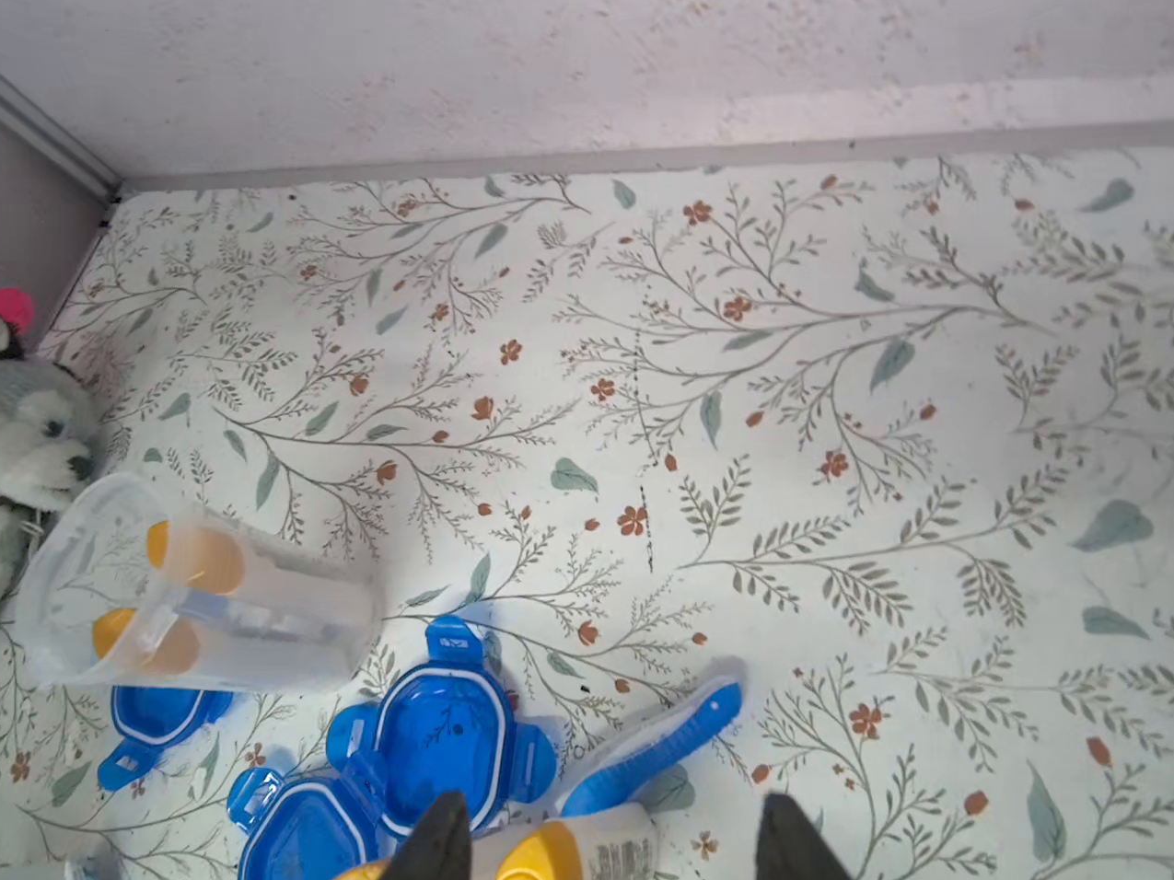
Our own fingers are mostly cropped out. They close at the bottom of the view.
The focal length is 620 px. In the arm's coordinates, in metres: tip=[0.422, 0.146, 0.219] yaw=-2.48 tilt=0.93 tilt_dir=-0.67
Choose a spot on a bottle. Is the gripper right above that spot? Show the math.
Bottle: pixel (580, 865)
Going straight down, the gripper lands at: (761, 799)
Offset right in the image ≈ -0.046 m
Offset up in the image ≈ -0.016 m
Image right, in the arm's axes = (cos(yaw), sin(yaw)) = (cos(-2.48), sin(-2.48)) = (-0.789, -0.614)
Image up, in the arm's axes = (-sin(yaw), cos(yaw)) = (0.614, -0.789)
Move = offset right * image right + offset up * image up = -0.046 * (-0.789, -0.614) + (-0.016) * (0.614, -0.789) = (0.026, 0.041) m
New position = tip + move = (0.422, 0.146) + (0.026, 0.041) = (0.448, 0.187) m
Length of the move = sqrt(0.026^2 + 0.041^2) = 0.049 m
Lined up (within 0.02 m)? 0.049 >= 0.02, so no
